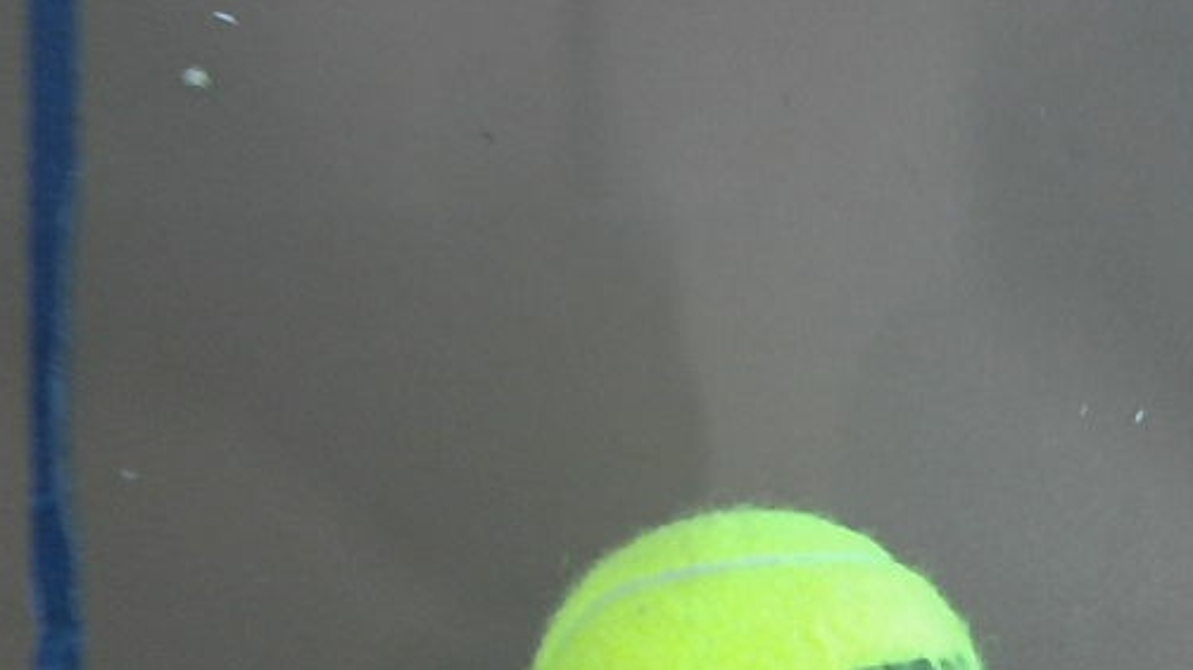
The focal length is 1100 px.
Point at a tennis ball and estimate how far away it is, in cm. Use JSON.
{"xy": [740, 628], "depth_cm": 14.2}
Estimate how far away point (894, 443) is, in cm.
22.3
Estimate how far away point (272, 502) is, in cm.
21.9
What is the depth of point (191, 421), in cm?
21.9
